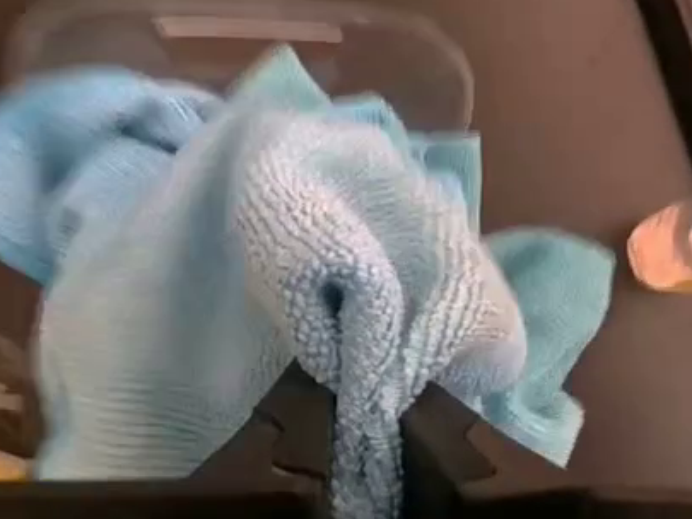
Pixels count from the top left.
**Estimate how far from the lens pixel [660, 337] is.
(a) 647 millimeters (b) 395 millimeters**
b

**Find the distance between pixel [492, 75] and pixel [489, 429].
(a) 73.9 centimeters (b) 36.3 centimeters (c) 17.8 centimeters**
b

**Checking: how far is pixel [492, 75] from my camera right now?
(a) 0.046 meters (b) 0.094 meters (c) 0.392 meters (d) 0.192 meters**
c

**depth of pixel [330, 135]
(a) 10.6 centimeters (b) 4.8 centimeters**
a

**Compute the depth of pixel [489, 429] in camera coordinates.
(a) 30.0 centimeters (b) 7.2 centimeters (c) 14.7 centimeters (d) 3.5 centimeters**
b

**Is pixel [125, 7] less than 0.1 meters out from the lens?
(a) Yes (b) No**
b

